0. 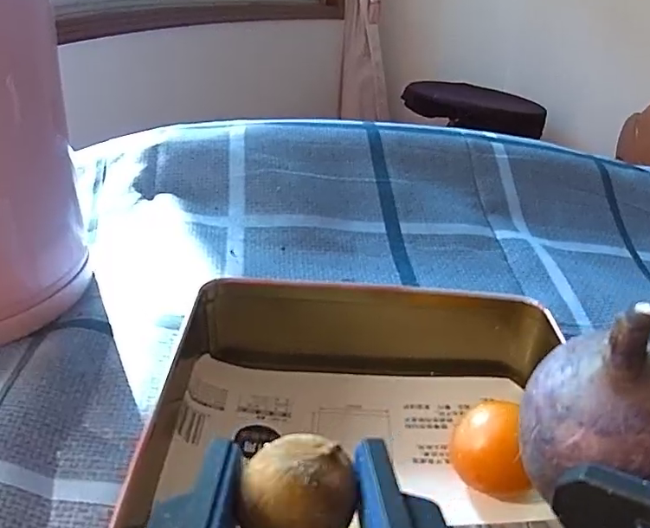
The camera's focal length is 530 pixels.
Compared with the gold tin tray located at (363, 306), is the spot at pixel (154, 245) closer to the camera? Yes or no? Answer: no
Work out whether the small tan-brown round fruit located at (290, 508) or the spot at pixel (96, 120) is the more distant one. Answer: the spot at pixel (96, 120)
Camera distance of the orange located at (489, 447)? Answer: 16.7 centimeters
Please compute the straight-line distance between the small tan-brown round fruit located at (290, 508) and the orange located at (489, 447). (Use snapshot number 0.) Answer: 9.8 centimeters
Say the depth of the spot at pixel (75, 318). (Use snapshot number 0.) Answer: 25.9 centimeters
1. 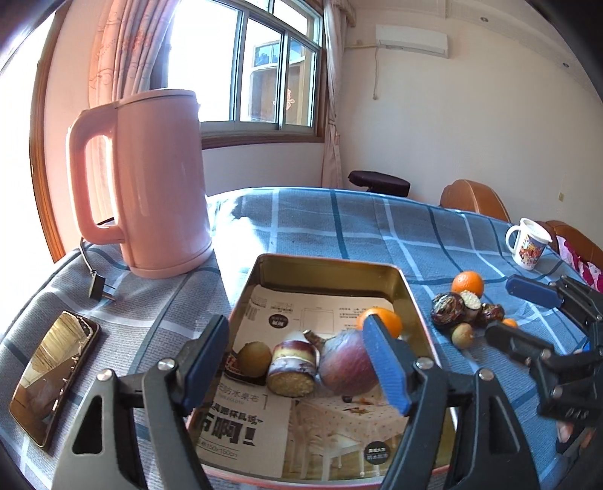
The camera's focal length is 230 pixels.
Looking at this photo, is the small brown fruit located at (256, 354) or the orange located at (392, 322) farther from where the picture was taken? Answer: the orange
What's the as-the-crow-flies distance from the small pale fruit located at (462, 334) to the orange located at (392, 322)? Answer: 8.7 centimeters
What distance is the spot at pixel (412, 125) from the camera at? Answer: 191.3 centimeters
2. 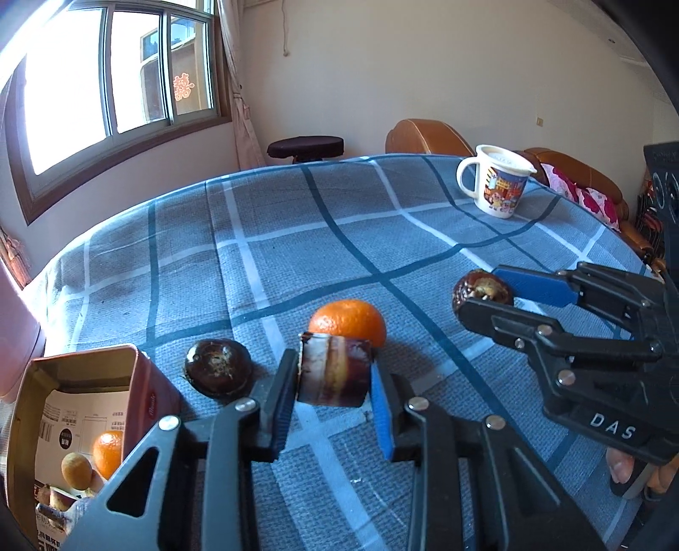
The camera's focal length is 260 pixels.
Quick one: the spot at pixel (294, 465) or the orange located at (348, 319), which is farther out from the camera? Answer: the orange located at (348, 319)
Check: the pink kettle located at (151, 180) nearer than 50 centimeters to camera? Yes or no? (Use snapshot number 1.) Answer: yes
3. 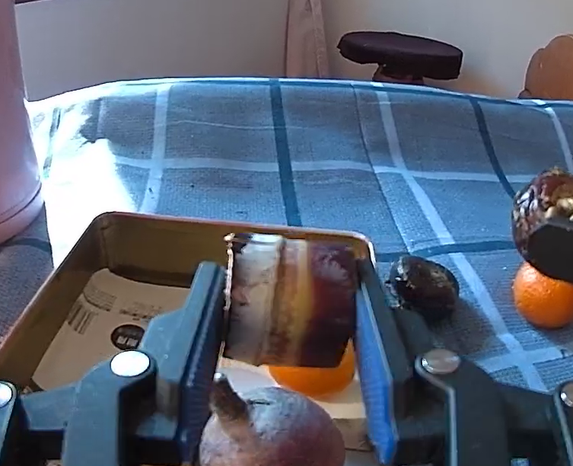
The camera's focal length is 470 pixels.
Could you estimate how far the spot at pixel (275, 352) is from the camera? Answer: 10.8 centimeters
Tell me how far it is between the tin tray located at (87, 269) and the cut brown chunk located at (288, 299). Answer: 16.8 centimeters
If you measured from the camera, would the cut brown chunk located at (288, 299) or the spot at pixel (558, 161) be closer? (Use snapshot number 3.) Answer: the cut brown chunk located at (288, 299)
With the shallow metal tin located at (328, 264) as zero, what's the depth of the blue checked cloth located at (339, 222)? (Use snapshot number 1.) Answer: 14.3 centimeters
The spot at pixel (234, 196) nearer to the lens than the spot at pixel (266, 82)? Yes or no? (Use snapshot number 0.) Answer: yes
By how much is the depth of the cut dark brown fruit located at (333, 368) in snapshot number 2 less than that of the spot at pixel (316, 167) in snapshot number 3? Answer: 27.6 centimeters
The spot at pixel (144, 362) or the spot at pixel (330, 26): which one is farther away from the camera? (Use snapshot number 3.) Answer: the spot at pixel (330, 26)
